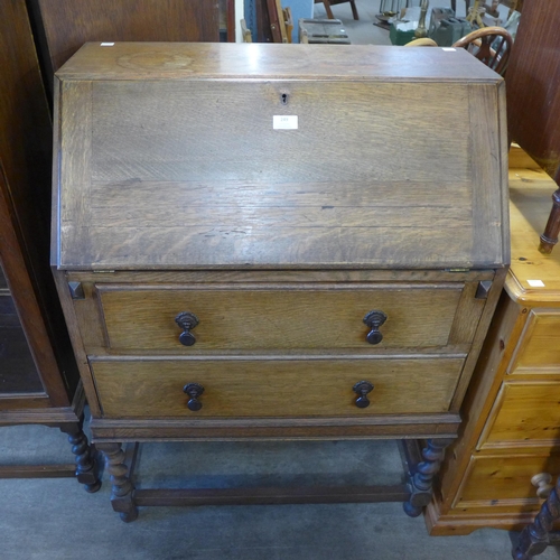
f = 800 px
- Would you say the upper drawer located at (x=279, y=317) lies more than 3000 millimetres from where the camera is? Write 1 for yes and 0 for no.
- 0
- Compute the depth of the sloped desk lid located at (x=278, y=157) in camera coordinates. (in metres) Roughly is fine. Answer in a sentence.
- The sloped desk lid located at (x=278, y=157) appears at a camera distance of 1.36 metres.
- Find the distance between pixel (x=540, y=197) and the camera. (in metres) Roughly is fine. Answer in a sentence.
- The camera is separated from pixel (x=540, y=197) by 1.61 metres.
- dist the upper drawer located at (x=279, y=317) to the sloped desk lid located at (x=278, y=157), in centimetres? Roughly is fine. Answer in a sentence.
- A string stretched from the upper drawer located at (x=279, y=317) to the sloped desk lid located at (x=278, y=157) would measure 28 centimetres.
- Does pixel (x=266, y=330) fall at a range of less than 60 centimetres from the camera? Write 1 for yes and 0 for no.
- 0
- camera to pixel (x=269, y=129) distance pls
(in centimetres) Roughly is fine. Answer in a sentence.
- Pixel (x=269, y=129) has a depth from the camera of 136 centimetres.
